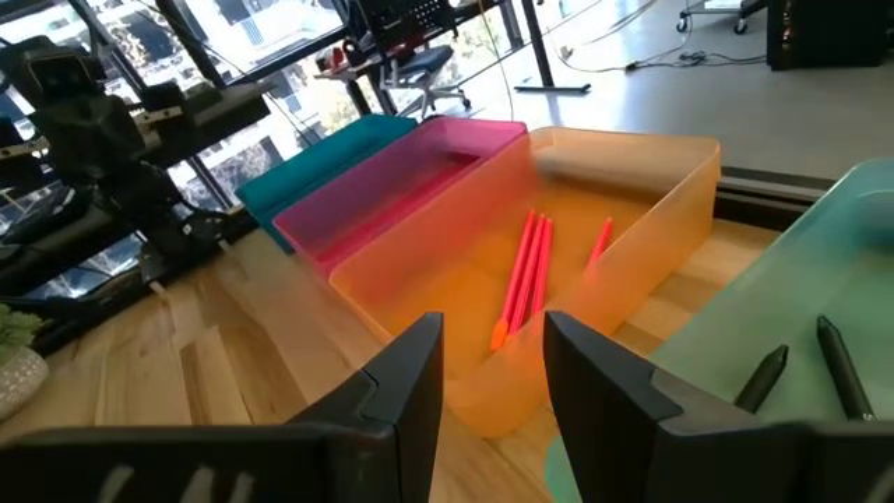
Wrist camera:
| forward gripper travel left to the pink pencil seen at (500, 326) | 19.7 cm. |
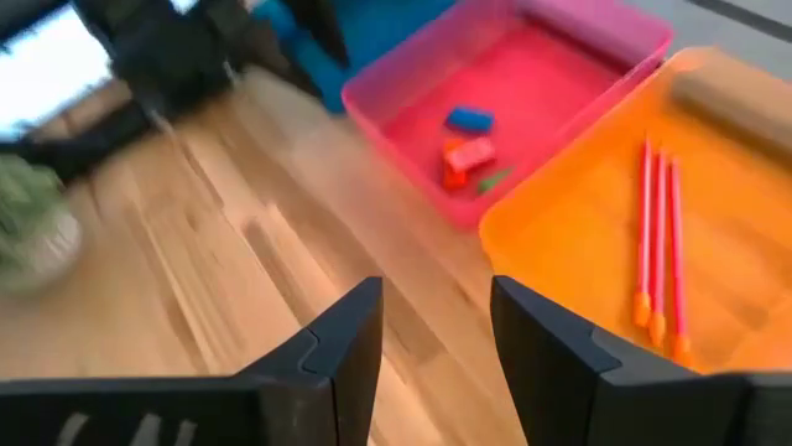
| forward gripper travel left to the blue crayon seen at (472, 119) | 33.8 cm. |
